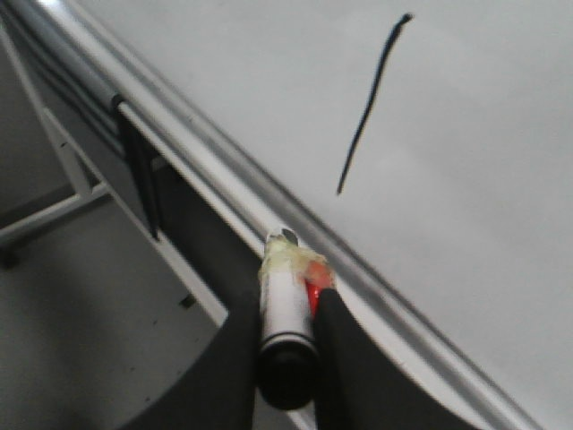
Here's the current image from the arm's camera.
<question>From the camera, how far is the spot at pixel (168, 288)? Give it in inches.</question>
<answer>48.0 inches</answer>
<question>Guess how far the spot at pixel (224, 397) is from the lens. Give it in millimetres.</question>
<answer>68 millimetres</answer>
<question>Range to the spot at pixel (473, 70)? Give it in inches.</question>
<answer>5.6 inches</answer>
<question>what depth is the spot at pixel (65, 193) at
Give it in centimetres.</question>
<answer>125.6 centimetres</answer>
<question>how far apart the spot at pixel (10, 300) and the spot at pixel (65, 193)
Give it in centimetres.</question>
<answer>31.3 centimetres</answer>
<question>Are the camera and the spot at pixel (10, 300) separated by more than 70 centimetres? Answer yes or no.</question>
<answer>yes</answer>
